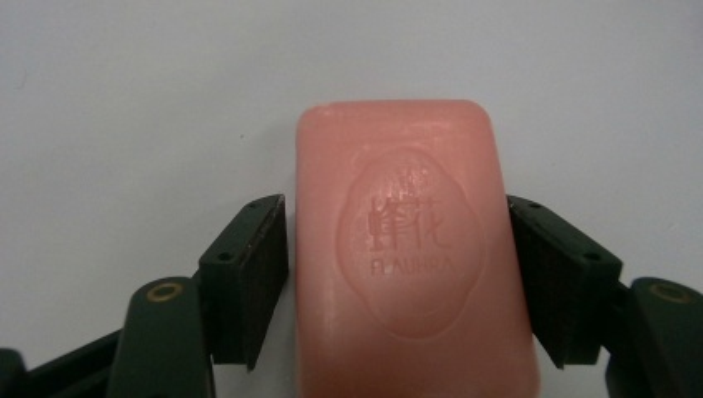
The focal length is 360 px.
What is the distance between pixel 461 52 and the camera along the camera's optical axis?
0.14 meters

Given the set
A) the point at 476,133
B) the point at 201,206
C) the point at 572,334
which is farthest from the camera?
the point at 201,206

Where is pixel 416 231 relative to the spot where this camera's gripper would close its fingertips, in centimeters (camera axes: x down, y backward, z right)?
(-0.1, 4.0, 0.4)

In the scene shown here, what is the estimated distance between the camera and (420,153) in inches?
3.11

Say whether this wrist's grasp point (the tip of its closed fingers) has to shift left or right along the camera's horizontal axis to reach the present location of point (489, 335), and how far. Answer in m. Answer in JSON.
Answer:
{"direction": "right", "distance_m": 0.017}

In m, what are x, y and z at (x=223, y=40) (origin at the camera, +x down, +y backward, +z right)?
(-0.060, -0.135, -0.048)

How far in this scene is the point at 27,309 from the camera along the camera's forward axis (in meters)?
0.10

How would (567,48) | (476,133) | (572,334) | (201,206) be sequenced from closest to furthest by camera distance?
1. (572,334)
2. (476,133)
3. (201,206)
4. (567,48)

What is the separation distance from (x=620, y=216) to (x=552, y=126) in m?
0.04

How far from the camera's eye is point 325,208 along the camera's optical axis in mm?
76

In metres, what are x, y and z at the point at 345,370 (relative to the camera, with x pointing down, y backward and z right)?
(0.032, -0.068, -0.001)

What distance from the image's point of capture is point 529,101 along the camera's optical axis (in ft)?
0.42

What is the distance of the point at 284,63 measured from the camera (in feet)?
0.43

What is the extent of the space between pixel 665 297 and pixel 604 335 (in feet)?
0.04

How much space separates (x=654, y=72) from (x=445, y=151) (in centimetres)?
11.2

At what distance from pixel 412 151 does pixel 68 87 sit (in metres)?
0.13

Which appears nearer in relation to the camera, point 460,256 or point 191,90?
point 460,256

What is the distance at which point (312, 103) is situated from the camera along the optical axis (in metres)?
0.13

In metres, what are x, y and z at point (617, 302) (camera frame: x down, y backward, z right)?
(0.019, -0.065, 0.048)

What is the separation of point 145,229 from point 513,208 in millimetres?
106

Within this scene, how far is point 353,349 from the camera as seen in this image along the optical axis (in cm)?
6.8

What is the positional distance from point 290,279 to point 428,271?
0.128 ft

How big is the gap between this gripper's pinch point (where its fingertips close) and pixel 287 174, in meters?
0.03

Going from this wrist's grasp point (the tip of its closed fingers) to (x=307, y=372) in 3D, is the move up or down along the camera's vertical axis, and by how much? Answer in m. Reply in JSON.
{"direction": "down", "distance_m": 0.026}

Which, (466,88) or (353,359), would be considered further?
(466,88)

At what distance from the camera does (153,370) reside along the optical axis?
4.9cm
